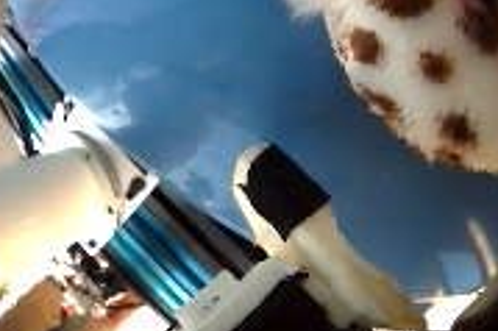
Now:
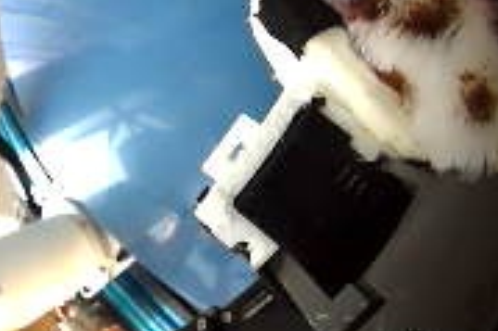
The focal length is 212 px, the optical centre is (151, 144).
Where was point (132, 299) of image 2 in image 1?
[146, 252]
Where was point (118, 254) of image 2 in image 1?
[129, 190]
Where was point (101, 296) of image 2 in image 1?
[109, 252]
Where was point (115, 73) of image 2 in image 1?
out of view
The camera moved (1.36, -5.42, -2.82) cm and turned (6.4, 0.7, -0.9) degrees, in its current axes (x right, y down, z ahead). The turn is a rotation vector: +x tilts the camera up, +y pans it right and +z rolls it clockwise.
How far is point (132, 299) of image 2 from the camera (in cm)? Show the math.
Same point in image 1: (146, 252)
Lens distortion: too large to triangulate
Depth by eye ~ 22.7 cm
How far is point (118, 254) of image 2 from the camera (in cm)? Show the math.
Same point in image 1: (129, 190)
Lens distortion: too large to triangulate
Depth by eye ~ 20.9 cm
